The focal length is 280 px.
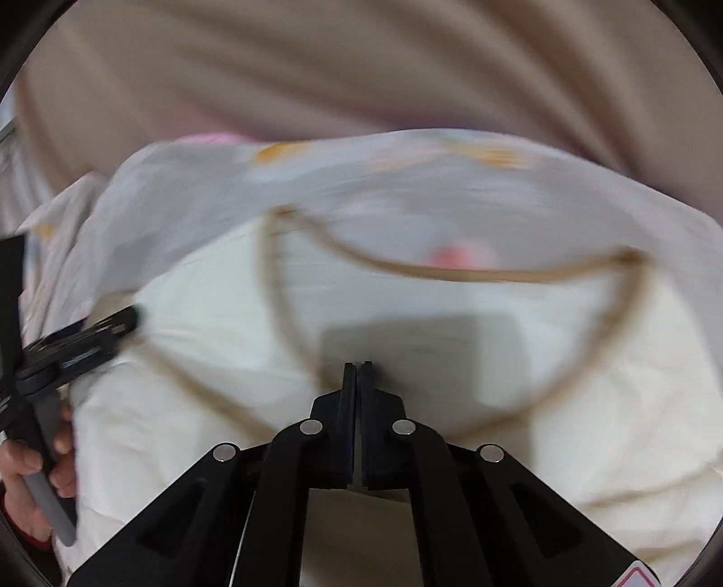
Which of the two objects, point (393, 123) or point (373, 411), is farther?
point (393, 123)

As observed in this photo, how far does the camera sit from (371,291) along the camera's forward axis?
0.432ft

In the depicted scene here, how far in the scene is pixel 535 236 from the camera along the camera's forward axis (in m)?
0.117

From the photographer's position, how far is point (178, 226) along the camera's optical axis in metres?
0.221

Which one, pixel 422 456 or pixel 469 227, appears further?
pixel 469 227

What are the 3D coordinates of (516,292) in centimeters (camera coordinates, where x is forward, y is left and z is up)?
(10.9, -6.6, 0.5)

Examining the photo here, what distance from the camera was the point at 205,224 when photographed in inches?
8.29

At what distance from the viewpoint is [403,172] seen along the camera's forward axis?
16.3 centimetres

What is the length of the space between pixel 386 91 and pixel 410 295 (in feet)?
0.711

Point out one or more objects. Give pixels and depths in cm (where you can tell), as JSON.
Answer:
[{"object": "cream garment", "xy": [217, 307]}, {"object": "blanket", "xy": [361, 180], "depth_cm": 17.0}]

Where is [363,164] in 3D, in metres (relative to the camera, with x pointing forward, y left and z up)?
(0.181, 0.000, 0.099)

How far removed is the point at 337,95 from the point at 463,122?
5.10 inches

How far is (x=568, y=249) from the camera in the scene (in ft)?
0.362

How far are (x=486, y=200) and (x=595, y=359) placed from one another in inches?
3.89

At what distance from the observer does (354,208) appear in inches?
6.20

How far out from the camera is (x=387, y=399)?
92 mm

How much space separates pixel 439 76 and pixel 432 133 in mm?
69

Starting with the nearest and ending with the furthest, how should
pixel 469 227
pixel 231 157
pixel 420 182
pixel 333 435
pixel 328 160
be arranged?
1. pixel 333 435
2. pixel 469 227
3. pixel 420 182
4. pixel 328 160
5. pixel 231 157
